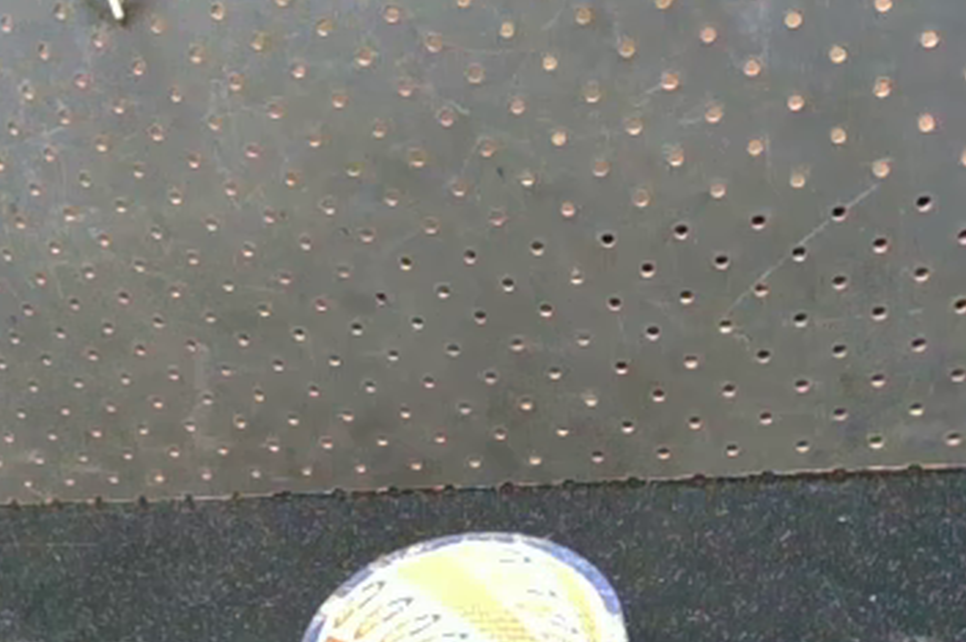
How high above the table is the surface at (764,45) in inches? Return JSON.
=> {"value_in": 6.3}
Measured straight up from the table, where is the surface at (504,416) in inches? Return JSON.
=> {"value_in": 1.3}
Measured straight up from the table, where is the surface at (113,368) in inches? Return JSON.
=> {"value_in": 2.8}
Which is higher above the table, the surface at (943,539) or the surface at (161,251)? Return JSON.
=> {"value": "surface at (161,251)"}
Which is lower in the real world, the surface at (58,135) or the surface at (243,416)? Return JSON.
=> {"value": "surface at (243,416)"}
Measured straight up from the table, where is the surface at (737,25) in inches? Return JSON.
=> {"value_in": 6.6}
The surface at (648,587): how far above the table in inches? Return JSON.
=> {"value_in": 0.0}
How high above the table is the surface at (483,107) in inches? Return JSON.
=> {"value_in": 6.1}
